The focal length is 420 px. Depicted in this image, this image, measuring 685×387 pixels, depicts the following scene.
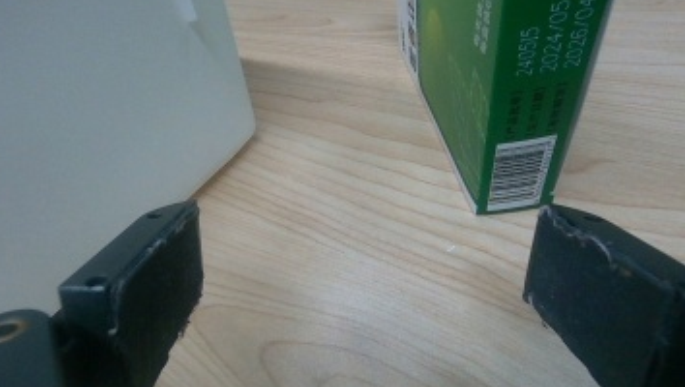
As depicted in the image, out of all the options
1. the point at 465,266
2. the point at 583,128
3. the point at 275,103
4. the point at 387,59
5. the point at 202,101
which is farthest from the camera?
the point at 387,59

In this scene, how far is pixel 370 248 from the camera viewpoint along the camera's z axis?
0.154 meters

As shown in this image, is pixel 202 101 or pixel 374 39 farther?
pixel 374 39

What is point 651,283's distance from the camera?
0.210 feet

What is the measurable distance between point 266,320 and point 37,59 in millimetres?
101

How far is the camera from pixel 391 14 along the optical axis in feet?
0.988

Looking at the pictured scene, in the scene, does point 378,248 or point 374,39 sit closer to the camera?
point 378,248

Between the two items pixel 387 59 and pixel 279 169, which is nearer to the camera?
pixel 279 169

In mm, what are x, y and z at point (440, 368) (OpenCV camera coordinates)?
(28, 50, 120)

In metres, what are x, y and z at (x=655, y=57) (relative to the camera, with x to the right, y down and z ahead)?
(0.159, -0.070, 0.223)

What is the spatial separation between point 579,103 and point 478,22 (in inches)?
1.52

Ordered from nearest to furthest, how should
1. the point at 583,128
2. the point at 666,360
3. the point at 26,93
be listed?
the point at 666,360
the point at 26,93
the point at 583,128

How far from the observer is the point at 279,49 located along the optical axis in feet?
0.930

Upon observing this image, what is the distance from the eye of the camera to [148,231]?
77mm

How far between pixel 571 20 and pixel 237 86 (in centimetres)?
12.6

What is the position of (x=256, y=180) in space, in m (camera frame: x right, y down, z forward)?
(-0.039, -0.006, 0.189)

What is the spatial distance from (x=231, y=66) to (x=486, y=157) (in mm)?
108

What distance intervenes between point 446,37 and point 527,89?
46 millimetres

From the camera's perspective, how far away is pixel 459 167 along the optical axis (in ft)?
0.556

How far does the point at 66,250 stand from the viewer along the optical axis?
13.3 cm

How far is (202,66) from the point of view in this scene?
16.2 cm

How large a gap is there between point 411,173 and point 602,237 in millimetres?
107

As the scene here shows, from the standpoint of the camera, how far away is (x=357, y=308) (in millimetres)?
137
